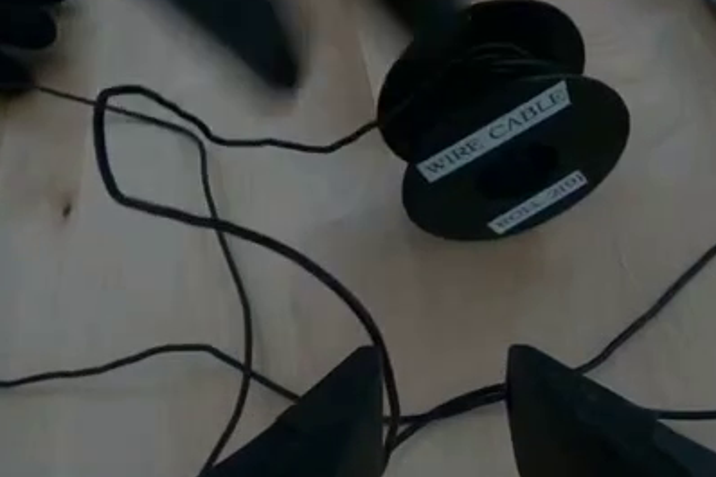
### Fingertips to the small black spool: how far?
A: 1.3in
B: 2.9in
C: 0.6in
B: 2.9in

